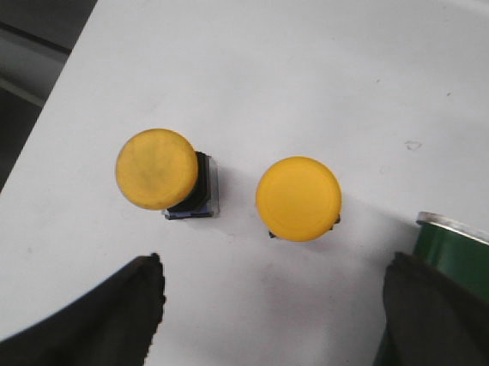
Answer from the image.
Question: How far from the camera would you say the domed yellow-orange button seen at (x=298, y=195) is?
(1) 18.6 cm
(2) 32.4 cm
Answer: (1) 18.6 cm

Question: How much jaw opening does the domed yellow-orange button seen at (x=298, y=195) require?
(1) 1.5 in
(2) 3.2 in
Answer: (1) 1.5 in

